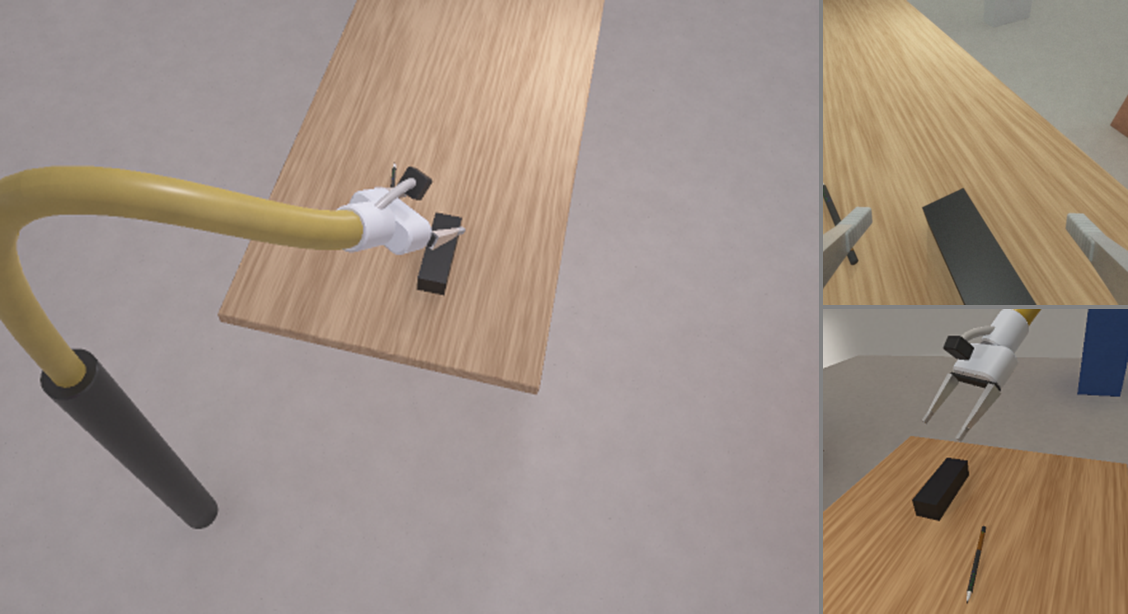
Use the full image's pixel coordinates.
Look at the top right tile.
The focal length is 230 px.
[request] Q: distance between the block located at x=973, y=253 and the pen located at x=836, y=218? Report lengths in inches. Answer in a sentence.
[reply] Taking depth into account, the block located at x=973, y=253 and the pen located at x=836, y=218 are 6.7 in apart.
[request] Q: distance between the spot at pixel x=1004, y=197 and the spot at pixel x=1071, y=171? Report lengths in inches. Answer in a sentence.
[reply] Taking depth into account, the spot at pixel x=1004, y=197 and the spot at pixel x=1071, y=171 are 3.9 in apart.
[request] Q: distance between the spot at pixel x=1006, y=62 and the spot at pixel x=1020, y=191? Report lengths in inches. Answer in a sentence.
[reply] Taking depth into account, the spot at pixel x=1006, y=62 and the spot at pixel x=1020, y=191 are 82.6 in apart.
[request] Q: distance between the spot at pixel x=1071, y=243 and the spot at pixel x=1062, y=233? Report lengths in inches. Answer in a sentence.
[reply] Taking depth into account, the spot at pixel x=1071, y=243 and the spot at pixel x=1062, y=233 are 0.5 in apart.
